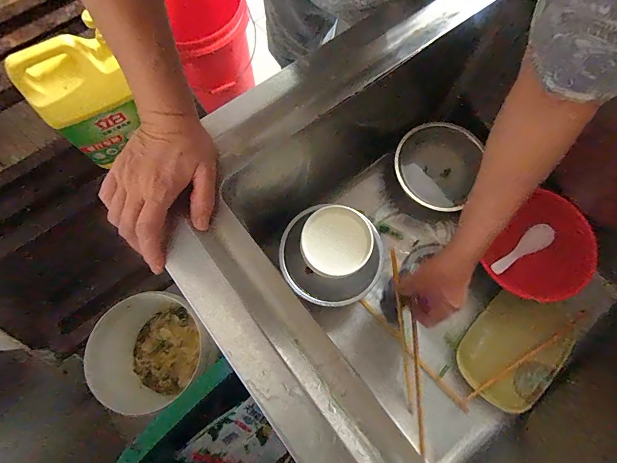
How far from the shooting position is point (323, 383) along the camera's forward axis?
0.283 metres

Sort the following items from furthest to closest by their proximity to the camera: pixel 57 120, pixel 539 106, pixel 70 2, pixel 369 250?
pixel 70 2 → pixel 57 120 → pixel 369 250 → pixel 539 106

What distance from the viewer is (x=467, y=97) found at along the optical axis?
58.1 cm

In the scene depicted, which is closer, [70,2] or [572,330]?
[572,330]

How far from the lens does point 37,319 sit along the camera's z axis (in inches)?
34.07

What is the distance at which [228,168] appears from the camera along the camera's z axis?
0.346m

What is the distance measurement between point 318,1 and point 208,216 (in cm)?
34.1

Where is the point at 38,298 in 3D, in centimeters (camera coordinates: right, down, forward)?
(-69.6, 17.4, 88.1)

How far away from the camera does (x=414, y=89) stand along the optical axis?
1.923ft

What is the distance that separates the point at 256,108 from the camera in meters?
0.363

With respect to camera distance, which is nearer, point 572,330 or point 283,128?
point 283,128

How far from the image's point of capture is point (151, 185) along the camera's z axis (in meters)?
0.296

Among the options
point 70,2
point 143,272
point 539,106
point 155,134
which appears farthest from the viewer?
point 143,272

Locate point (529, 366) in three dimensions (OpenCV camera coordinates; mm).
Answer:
(353, 217, 546)

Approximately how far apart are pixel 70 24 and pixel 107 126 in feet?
0.977

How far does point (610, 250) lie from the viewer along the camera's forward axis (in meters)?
0.559

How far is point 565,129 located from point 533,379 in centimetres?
39.6

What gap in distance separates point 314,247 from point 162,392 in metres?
0.722

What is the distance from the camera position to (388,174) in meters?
0.627

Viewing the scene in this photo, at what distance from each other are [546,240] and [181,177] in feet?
1.938

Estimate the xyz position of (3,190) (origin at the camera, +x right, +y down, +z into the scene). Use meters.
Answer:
(-0.728, -0.098, 0.814)

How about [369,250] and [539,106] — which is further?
[369,250]

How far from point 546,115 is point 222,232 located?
343 mm
